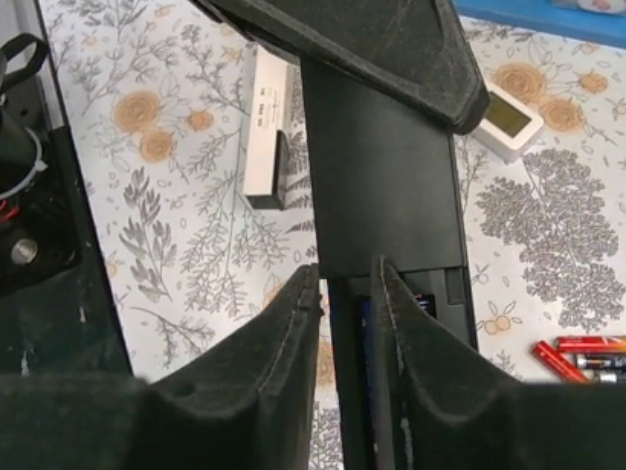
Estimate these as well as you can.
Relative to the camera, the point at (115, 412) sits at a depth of 0.03 metres.
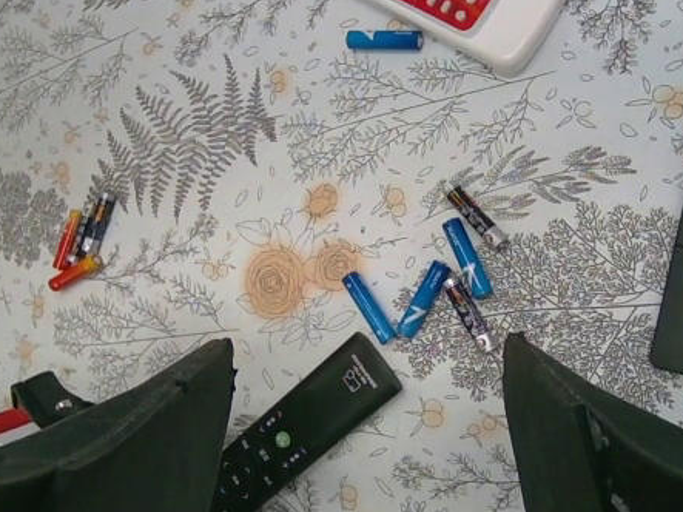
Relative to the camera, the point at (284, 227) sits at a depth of 0.36 metres.
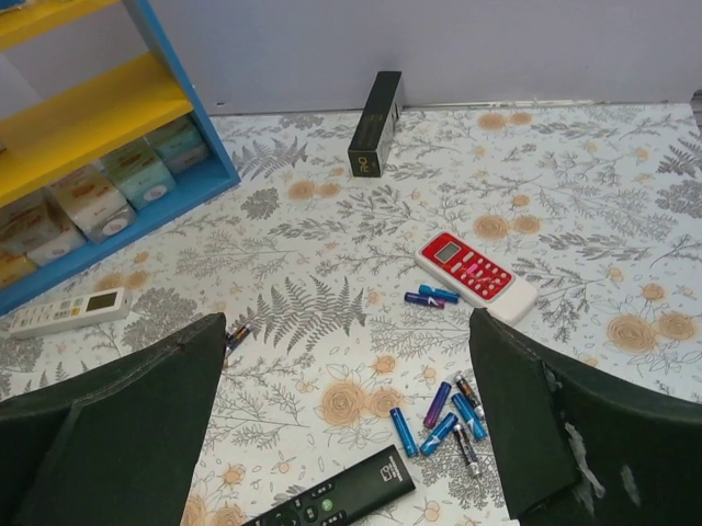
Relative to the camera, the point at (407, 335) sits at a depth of 0.44 metres.
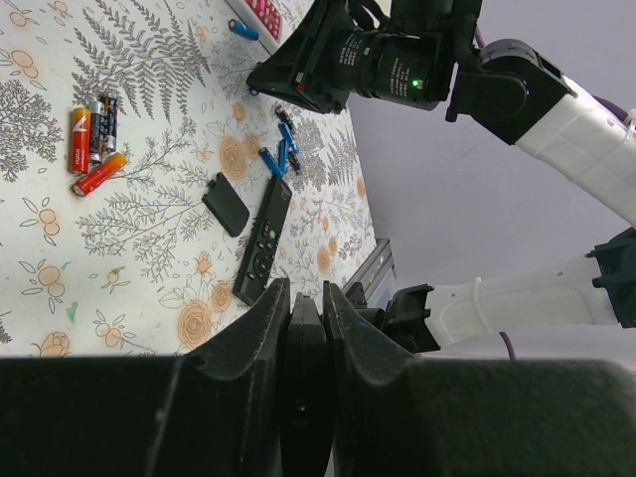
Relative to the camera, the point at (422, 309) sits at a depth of 0.50 metres.
